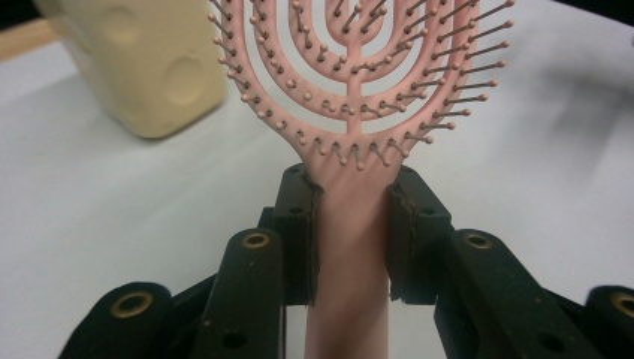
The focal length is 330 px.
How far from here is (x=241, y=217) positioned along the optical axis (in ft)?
0.682

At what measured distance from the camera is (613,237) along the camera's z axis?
21.3 centimetres

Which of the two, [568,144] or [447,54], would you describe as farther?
[568,144]

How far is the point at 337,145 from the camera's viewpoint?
8.5 cm

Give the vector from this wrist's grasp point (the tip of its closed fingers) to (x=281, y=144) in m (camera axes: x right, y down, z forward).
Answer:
(-0.036, -0.035, 0.134)

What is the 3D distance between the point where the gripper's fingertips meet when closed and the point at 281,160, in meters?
0.131

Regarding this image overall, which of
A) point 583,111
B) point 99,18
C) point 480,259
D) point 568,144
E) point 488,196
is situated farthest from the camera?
point 583,111

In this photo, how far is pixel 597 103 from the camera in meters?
0.296

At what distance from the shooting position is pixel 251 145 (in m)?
0.245

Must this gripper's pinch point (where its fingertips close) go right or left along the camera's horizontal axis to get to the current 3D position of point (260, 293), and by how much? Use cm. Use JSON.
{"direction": "left", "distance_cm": 1.9}

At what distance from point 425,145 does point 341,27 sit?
0.192 metres

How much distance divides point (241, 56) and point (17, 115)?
280 millimetres

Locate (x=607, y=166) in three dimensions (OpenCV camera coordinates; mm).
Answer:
(226, -10, 250)

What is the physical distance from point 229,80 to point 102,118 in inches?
4.17

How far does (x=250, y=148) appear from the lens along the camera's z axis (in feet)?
0.799

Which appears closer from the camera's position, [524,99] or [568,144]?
[568,144]

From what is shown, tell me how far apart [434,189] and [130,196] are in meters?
0.206

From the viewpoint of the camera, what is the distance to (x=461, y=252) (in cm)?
6.7

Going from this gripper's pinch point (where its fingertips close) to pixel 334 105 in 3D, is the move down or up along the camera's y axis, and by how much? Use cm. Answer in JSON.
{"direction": "up", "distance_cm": 2.6}

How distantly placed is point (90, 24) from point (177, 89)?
6.1 cm

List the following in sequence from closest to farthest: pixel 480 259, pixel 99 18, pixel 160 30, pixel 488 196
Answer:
pixel 480 259
pixel 99 18
pixel 160 30
pixel 488 196

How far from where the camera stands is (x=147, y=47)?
0.188 meters

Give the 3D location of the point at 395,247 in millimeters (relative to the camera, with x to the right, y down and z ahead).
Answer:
(20, 18, 84)

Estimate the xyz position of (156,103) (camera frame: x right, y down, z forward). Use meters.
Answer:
(-0.107, -0.051, 0.215)

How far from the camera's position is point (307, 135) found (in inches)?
3.34

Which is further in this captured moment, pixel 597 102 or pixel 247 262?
pixel 597 102
